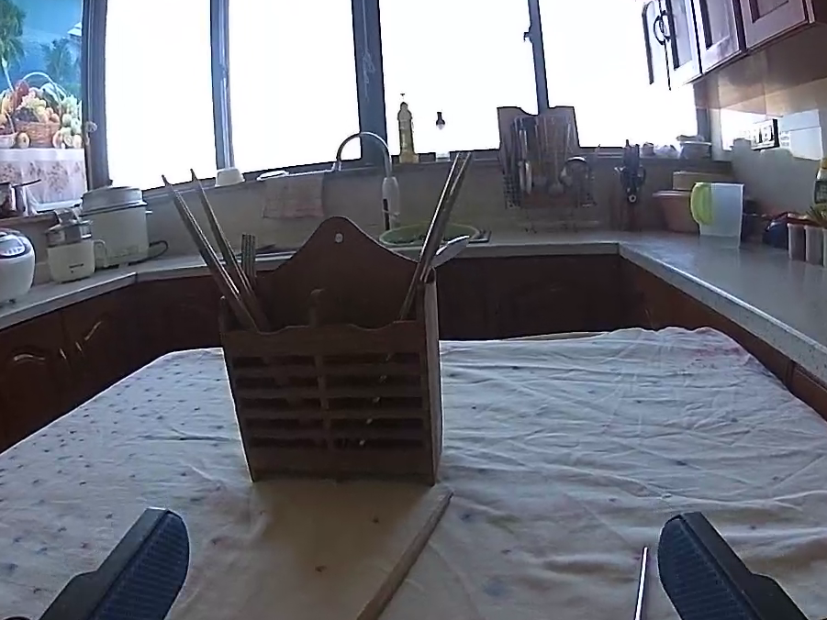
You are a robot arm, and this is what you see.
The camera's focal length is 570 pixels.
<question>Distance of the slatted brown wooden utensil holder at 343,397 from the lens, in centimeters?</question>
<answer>Around 38.0 cm</answer>
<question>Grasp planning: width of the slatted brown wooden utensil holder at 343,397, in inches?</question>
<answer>Around 5.9 in</answer>
